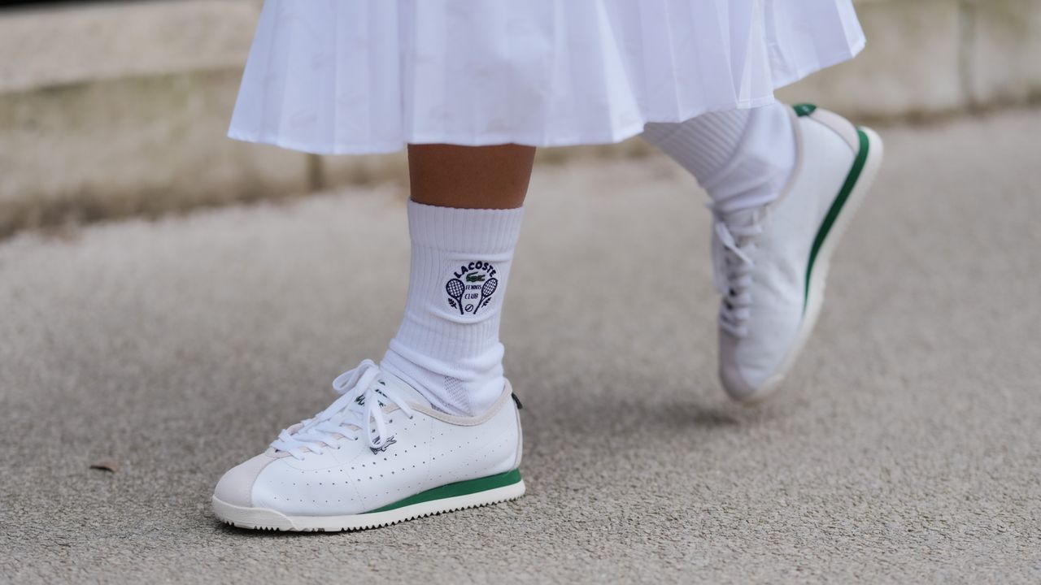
**Question:** Depth reading at the ribbed outsole located at (359, 519)? Answer in metres. Round it. Number only.
**Answer:** 1.4

**Question:** size check: the ribbed sock cuff or the ribbed outsole located at (359, 519), which wins?
**Answer:** ribbed outsole

**Question:** Is the white crew sock located at (455, 305)'s width under 0.2 m? Write 1 for yes and 0 for no.
**Answer:** 1

**Question:** Measure how far the second white sneaker located at (375, 460) and the ribbed sock cuff located at (464, 228) are from each other. Answer in metres. Round it. Number only.
**Answer:** 0.2

